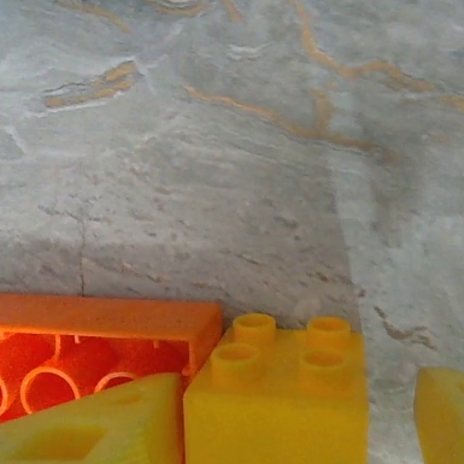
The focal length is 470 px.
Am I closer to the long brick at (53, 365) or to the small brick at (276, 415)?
I'd say the small brick.
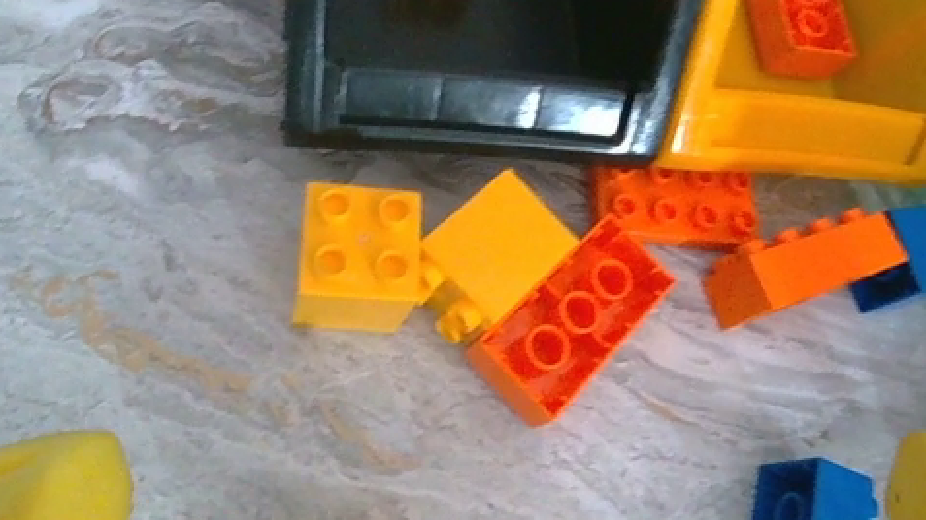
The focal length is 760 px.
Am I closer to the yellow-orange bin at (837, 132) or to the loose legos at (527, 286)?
I'd say the loose legos.
